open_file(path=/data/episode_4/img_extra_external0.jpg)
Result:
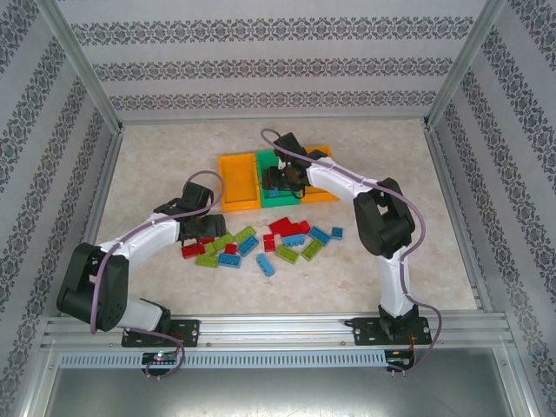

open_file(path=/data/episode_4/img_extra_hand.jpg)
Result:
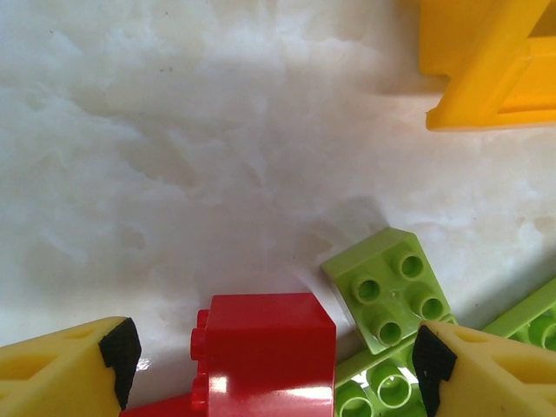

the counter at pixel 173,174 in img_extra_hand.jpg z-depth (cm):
12.3
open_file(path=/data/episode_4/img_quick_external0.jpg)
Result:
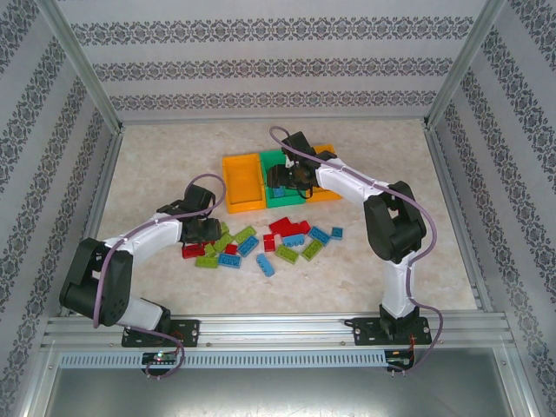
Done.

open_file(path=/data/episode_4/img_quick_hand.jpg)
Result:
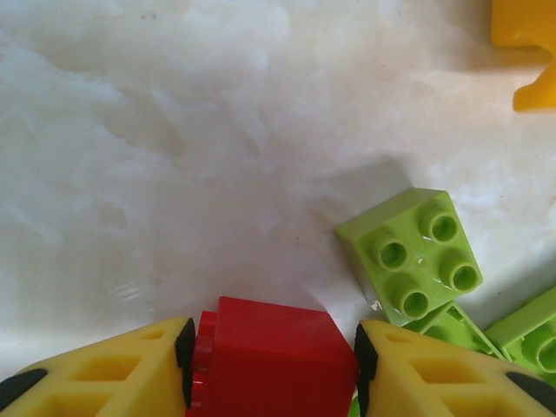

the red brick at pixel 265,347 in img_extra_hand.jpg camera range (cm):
9.8
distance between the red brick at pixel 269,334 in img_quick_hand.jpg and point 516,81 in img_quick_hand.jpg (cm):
11.7
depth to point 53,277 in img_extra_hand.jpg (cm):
12.2
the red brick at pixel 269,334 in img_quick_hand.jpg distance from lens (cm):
9.1
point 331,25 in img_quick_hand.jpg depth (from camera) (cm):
10.7
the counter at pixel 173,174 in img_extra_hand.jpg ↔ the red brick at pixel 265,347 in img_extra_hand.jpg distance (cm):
6.7
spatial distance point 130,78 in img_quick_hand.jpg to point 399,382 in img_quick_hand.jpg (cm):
10.6
